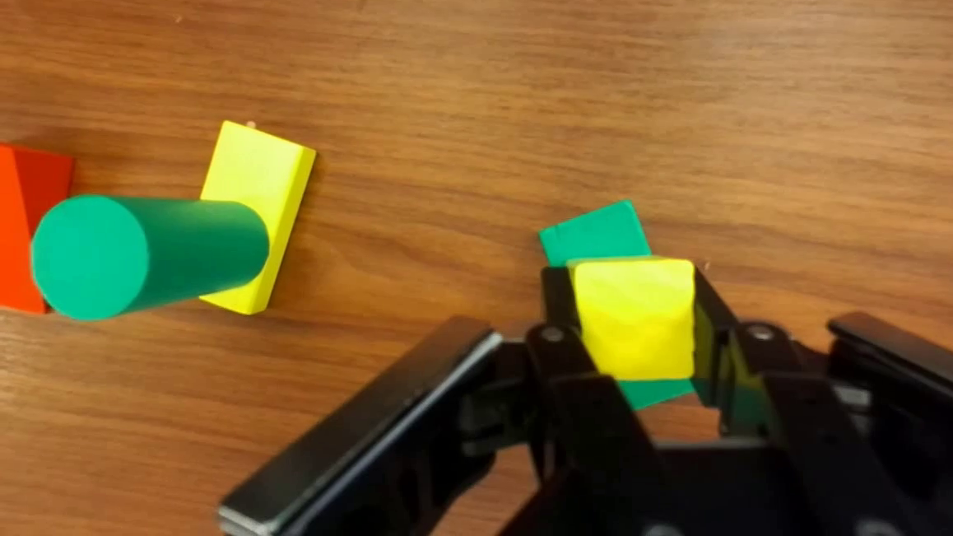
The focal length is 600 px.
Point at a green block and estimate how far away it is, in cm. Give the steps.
Position in the image: (600, 235)
Endpoints: (547, 259), (641, 225)
Size in the image = sqrt((641 - 547)**2 + (259 - 225)**2) = 100 px
Physical size ~ 2.9 cm
Distance = focal length * physical size / size in the image = 600 * 2.9 / 100 = 17.4 cm
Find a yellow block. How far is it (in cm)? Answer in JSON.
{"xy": [634, 321], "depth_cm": 15.8}
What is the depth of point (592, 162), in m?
0.208
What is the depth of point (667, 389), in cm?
17.6
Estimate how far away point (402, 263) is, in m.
0.215
